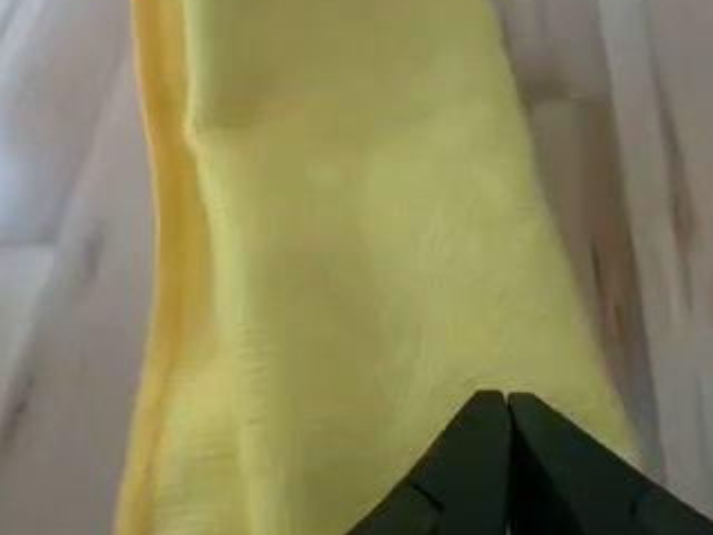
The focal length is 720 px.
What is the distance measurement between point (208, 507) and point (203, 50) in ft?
0.36

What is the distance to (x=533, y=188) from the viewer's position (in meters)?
0.14

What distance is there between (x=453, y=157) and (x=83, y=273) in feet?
0.31

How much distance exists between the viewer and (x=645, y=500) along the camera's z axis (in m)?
0.07

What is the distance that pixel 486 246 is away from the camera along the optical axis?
138 mm

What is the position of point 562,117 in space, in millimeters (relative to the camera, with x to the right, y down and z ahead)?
(50, -36, 170)

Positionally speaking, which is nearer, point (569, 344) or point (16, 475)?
point (569, 344)

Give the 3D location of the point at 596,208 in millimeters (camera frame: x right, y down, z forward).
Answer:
(53, -13, 154)

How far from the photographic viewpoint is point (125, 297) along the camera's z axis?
17.6cm

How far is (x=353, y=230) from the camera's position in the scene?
0.15m

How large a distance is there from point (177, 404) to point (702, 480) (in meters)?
0.10

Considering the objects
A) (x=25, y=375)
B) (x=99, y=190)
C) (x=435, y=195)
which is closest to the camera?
(x=435, y=195)

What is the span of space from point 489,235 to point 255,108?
0.07 m

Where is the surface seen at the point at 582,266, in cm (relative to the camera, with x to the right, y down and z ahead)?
(4.8, 0.0, 14.8)

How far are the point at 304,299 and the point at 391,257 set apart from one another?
1.9 centimetres

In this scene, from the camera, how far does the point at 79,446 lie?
158mm

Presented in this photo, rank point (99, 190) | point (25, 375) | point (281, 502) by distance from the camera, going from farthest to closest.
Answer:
point (99, 190) > point (25, 375) > point (281, 502)

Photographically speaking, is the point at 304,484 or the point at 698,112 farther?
the point at 698,112

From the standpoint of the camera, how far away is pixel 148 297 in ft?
0.57

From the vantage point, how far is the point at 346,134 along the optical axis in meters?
0.17

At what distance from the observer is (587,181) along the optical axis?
0.520 feet

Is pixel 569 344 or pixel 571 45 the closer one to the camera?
pixel 569 344

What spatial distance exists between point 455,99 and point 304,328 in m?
0.06
